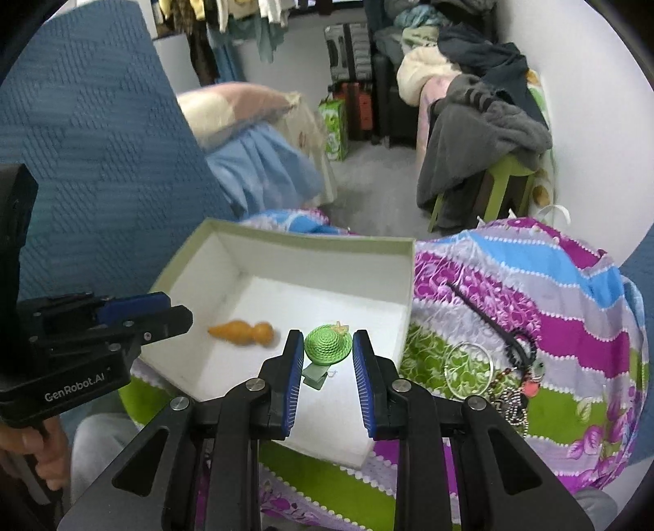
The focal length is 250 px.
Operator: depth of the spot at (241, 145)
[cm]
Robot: It's about 42.8 cm away.
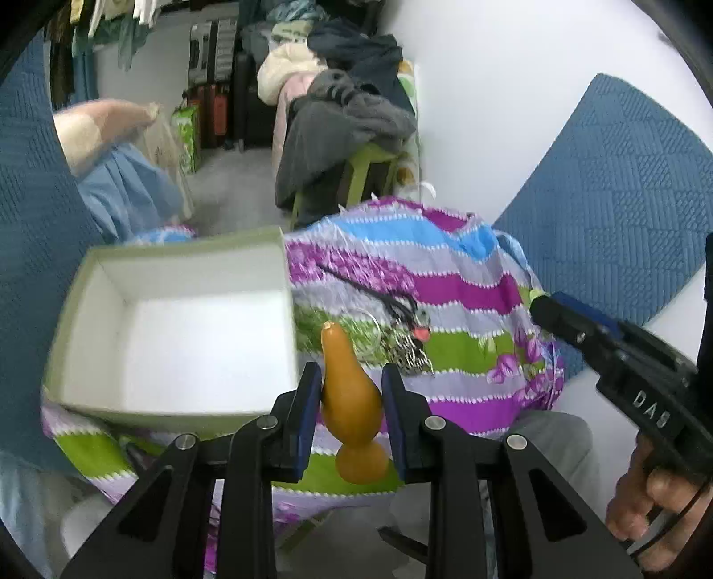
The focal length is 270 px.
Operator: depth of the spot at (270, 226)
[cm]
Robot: It's about 104.1 cm away.
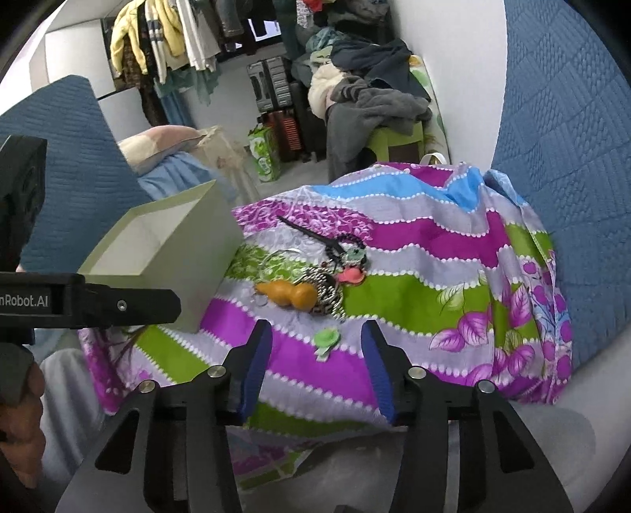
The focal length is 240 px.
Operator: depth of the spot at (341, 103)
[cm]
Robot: It's about 72.0 cm away.
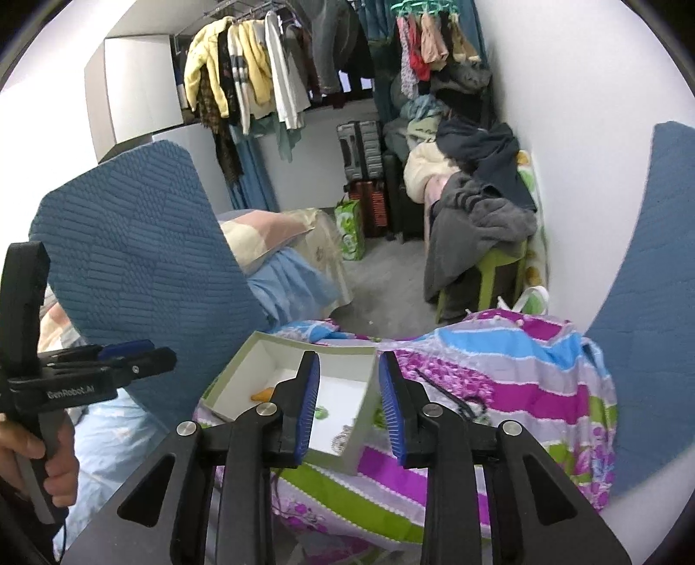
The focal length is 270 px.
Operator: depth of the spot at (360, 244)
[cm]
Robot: It's about 170.1 cm away.
